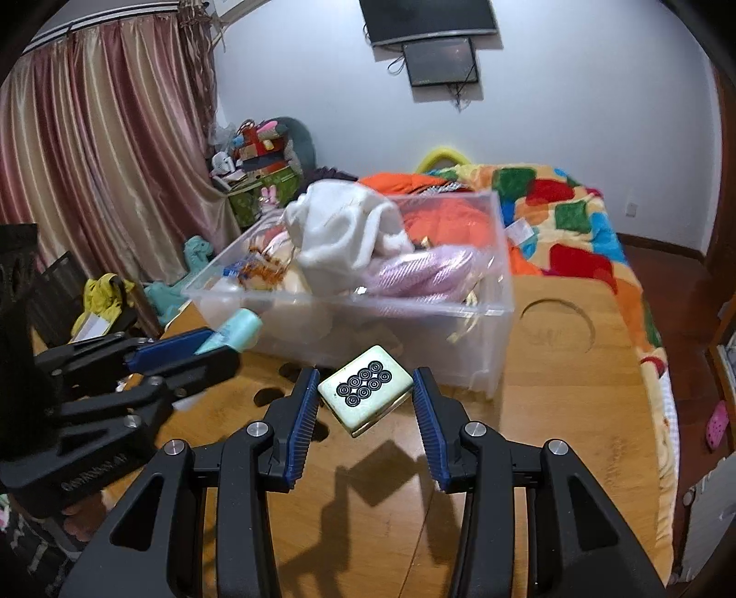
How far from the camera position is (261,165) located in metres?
1.610

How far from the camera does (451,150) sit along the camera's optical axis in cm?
146.6

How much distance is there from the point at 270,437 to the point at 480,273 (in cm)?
12.4

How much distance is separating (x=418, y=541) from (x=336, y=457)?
0.242 feet

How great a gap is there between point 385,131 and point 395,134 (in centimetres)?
6.7

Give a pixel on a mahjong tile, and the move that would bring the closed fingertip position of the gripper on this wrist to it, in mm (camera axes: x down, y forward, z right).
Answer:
(366, 389), offset (-3, -19, 0)

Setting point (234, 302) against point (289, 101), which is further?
point (289, 101)

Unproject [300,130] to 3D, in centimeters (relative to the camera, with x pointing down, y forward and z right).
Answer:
(-117.1, 161.7, -41.5)

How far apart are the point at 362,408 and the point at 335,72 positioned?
1961 millimetres

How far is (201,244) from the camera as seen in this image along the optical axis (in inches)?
65.89

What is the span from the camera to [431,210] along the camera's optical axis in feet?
0.850

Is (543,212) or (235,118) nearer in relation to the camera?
(543,212)

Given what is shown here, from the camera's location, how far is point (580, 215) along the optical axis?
505 mm

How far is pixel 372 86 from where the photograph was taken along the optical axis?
4.441ft

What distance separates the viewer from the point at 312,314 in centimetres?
17.5

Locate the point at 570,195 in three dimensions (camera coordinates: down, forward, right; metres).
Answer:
(-0.288, 0.557, 0.543)

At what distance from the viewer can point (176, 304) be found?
5.001 ft

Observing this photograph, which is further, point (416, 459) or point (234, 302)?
point (234, 302)
